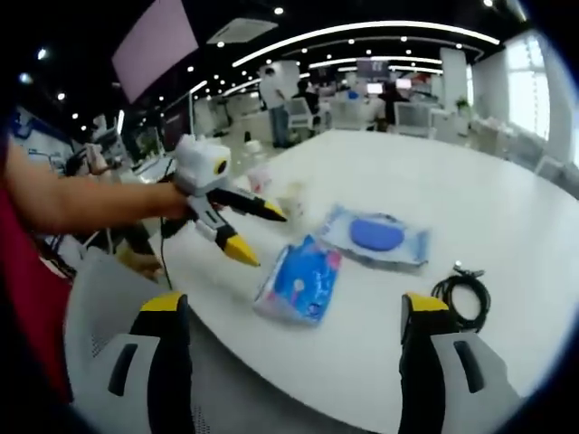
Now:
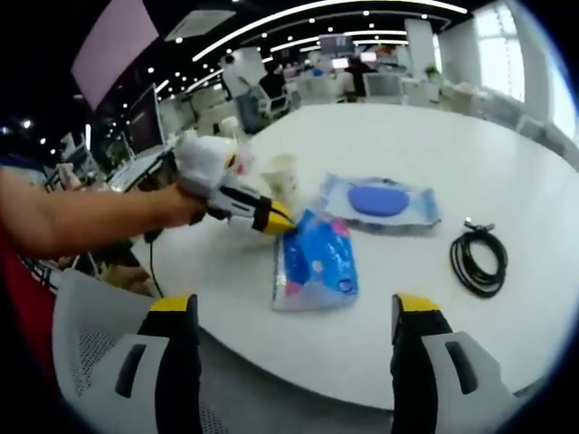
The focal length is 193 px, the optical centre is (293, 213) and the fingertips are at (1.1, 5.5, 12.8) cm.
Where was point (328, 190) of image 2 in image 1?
[332, 219]
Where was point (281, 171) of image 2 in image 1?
[292, 197]
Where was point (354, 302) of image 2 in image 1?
[319, 325]
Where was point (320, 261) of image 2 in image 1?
[303, 282]
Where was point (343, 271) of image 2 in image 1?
[318, 297]
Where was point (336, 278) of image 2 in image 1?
[308, 301]
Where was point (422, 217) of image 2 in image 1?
[411, 256]
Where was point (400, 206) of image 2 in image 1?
[393, 243]
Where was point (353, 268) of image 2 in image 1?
[328, 297]
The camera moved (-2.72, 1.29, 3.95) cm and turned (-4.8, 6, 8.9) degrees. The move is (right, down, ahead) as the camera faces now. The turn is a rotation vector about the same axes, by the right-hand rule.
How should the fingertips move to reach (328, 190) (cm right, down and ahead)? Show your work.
Match in image 1: (332, 219)
Lens distortion: small
Without the rotation = (332, 219) rotated by (4.8, -6, -8.9) degrees = (311, 198)
Parallax in x = 311 - 328 = -17 px
Pixels from centre = 311 - 293 = 18 px
Depth = (focal length · move right - pixels from centre · move ahead) / parallax = (193 · (-2.72) - 18 · 3.95) / (-17) = (-524.96 - 71.1) / (-17) = -596.06 / (-17) = 35.1 cm
Right of the camera ≈ 6.5 cm
Down from the camera ≈ -4.4 cm
From the fingertips = (right, down, depth) - fingertips = (6.5, -4.4, 35.1) - (1.1, 5.5, 12.8) = (5.4, -9.9, 22.3) cm
Between the fingers? no
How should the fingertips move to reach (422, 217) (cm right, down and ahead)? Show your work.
Match in image 1: (411, 256)
Lens distortion: significant, but it mostly cancels in the depth
Without the rotation = (411, 256) rotated by (4.8, -6, -8.9) degrees = (387, 222)
Parallax in x = 387 - 422 = -35 px
Pixels from centre = 387 - 293 = 94 px
Depth = (focal length · move right - pixels from centre · move ahead) / parallax = (193 · (-2.72) - 94 · 3.95) / (-35) = (-524.96 - 371.3) / (-35) = -896.26 / (-35) = 25.6 cm
Right of the camera ≈ 20.3 cm
Down from the camera ≈ 0.6 cm
From the fingertips = (right, down, depth) - fingertips = (20.3, 0.6, 25.6) - (1.1, 5.5, 12.8) = (19.2, -4.9, 12.8) cm
Between the fingers? no
